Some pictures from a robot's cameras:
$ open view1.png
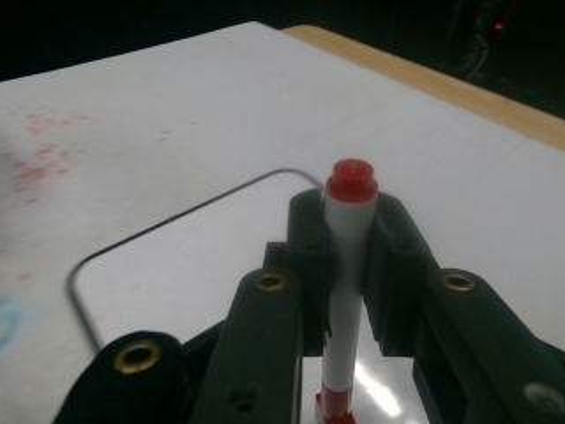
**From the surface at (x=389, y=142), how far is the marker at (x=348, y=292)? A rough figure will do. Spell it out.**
twenty-four centimetres

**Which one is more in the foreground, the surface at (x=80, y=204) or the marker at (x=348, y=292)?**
the marker at (x=348, y=292)

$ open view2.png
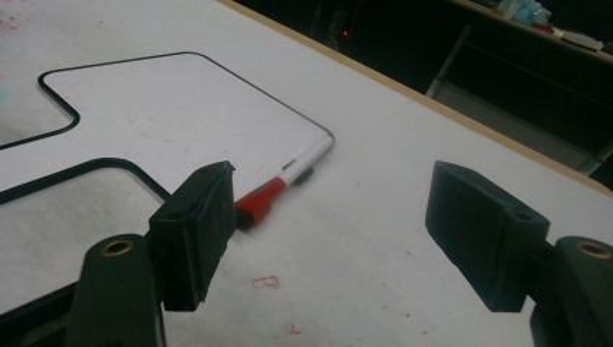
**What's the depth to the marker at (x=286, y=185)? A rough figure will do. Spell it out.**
twenty-two centimetres

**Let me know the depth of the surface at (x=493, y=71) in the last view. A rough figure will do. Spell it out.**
one hundred forty-three centimetres

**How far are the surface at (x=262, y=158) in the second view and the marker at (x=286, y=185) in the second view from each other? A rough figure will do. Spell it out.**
three centimetres

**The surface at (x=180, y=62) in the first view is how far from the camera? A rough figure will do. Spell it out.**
forty-four centimetres

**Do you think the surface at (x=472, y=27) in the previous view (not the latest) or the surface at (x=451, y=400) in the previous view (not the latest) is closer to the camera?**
the surface at (x=451, y=400) in the previous view (not the latest)

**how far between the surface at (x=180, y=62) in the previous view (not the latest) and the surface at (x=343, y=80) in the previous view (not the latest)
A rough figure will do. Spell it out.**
eighteen centimetres

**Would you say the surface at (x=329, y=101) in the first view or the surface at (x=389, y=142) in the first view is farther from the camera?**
the surface at (x=329, y=101) in the first view

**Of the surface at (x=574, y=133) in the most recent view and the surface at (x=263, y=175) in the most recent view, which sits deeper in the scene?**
the surface at (x=574, y=133) in the most recent view

